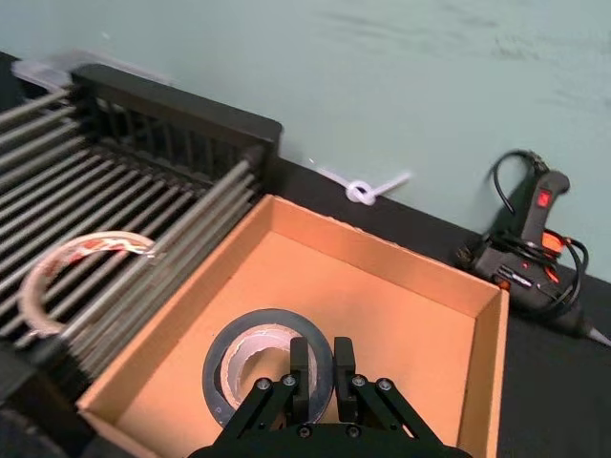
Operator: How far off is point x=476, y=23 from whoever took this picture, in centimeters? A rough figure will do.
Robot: The depth is 27 cm.
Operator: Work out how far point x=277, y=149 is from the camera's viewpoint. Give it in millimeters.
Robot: Roughly 307 mm.
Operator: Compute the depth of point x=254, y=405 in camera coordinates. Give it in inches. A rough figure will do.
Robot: Roughly 6 in.
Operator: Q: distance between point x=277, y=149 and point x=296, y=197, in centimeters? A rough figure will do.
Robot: Approximately 8 cm.
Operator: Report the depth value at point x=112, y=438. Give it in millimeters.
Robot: 202 mm from the camera.
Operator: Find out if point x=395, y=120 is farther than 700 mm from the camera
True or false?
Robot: false
